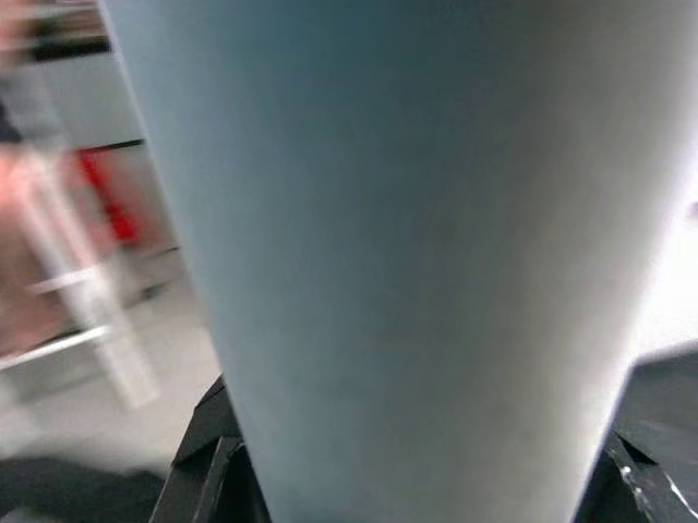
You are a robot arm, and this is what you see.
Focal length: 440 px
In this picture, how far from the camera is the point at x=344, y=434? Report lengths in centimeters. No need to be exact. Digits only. 6
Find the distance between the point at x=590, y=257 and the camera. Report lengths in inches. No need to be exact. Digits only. 2
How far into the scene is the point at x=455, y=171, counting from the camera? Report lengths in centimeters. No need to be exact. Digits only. 4
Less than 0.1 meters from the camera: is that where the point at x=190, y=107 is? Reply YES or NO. YES
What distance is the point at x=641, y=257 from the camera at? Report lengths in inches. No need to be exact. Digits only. 2
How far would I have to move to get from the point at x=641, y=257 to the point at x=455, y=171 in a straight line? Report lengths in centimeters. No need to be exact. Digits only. 3
